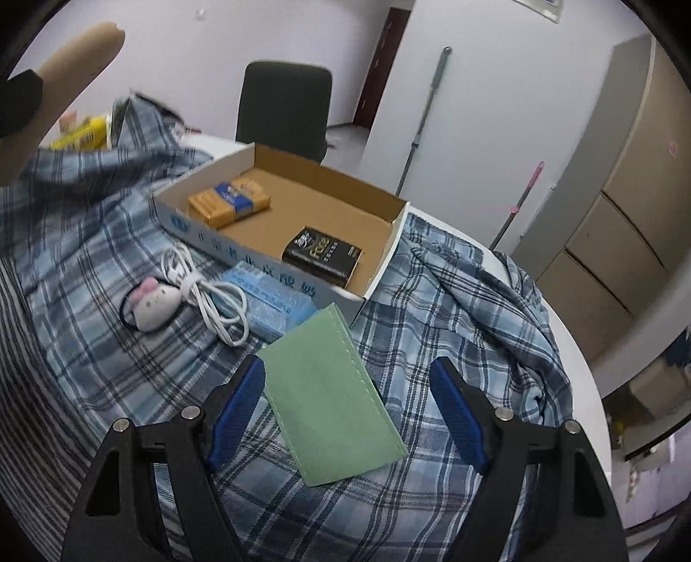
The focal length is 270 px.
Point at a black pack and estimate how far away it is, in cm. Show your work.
Pixel: (323, 255)
Endpoints: (291, 240), (353, 270)
Apparent size = sqrt((353 - 291)^2 + (270 - 240)^2) = 69 px
Real size ≈ 6.5 cm
Distance = focal length * real size / apparent size = 270 * 6.5 / 69 = 25.4 cm
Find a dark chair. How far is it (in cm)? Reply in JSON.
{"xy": [283, 108], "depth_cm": 86.0}
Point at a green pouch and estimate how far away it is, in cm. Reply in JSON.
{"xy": [330, 399], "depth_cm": 13.9}
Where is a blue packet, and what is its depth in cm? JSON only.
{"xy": [270, 302], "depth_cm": 19.1}
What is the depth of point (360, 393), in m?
0.133
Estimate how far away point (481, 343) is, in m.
0.253
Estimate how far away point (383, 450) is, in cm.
12.0
